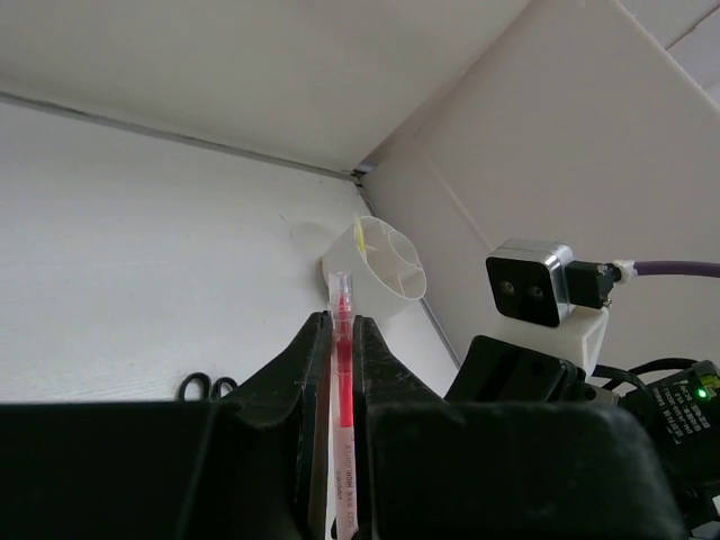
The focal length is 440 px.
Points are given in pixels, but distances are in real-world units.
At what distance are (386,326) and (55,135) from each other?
502 mm

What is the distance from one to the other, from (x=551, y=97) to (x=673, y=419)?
0.682 metres

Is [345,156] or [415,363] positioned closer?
[415,363]

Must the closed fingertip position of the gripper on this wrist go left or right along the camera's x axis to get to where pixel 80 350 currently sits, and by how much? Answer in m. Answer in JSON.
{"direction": "left", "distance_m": 0.235}

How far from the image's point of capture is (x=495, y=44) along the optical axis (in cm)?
81.4

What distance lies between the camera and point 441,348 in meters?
0.803

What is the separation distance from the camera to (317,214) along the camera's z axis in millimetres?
759

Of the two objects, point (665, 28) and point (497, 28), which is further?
point (665, 28)

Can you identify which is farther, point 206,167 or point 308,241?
point 308,241

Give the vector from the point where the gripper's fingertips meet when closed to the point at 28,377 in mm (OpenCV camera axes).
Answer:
(-252, 62, 185)

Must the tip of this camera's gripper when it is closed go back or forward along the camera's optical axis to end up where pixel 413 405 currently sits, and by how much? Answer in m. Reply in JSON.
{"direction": "back", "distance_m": 0.115}

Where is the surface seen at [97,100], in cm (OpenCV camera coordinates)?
(-32.4, -21.4, 53.0)

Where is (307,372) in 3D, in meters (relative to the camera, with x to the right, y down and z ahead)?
(-0.012, 0.020, 0.093)

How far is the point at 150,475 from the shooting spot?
0.031m

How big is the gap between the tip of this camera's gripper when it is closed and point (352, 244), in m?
0.461

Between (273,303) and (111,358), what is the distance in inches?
8.35

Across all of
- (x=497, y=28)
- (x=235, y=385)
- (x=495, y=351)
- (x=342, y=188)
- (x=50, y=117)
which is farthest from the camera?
(x=342, y=188)

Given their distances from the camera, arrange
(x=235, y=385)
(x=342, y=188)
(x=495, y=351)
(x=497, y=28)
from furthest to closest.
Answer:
(x=342, y=188), (x=497, y=28), (x=235, y=385), (x=495, y=351)

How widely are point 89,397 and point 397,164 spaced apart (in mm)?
755

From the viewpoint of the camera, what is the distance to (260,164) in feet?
2.362

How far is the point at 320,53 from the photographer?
618mm

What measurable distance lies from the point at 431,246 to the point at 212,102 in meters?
0.496

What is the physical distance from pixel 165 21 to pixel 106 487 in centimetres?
57.6

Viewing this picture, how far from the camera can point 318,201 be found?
2.573 ft

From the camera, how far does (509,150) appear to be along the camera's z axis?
31.86 inches

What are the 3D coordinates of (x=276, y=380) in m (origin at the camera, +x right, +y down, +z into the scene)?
(-0.018, 0.021, 0.089)

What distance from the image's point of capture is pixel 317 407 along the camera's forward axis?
0.273 feet
